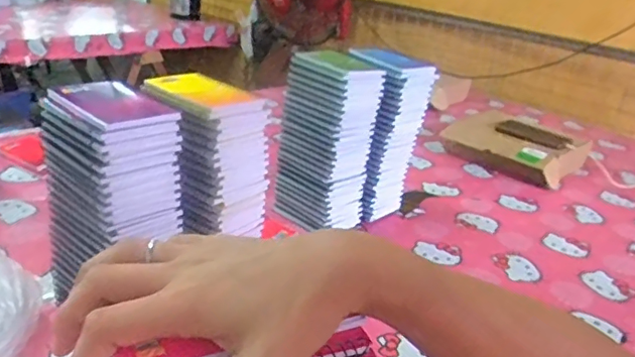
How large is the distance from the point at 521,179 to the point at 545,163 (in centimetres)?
6.6

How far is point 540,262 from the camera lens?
0.99 meters

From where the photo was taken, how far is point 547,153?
4.389 feet

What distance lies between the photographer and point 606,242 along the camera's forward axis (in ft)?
3.58

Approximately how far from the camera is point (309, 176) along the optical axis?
96.4 cm

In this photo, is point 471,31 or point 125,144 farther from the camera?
point 471,31

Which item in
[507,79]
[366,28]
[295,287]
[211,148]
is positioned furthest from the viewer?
[366,28]

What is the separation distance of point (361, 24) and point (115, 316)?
220.6 centimetres

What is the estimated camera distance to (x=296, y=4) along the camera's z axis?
2379 millimetres

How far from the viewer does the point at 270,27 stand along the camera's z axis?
2587mm

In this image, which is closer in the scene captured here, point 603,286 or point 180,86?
point 180,86

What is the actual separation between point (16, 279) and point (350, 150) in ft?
1.71

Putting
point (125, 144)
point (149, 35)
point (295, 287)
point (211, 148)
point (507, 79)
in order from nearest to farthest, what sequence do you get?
1. point (295, 287)
2. point (125, 144)
3. point (211, 148)
4. point (507, 79)
5. point (149, 35)

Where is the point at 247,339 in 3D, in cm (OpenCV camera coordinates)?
(-3.2, 7.4, 25.9)

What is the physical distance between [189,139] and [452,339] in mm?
425

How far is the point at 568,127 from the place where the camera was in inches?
75.38

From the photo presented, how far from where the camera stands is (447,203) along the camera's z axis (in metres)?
1.19

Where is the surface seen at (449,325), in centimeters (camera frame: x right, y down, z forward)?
(7.2, 8.0, 30.8)

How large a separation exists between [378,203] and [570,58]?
4.415 ft

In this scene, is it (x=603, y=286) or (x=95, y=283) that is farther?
(x=603, y=286)

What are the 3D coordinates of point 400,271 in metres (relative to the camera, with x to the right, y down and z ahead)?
(0.044, 0.049, 0.297)

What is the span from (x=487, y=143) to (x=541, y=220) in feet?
0.97

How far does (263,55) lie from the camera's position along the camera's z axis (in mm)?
2780
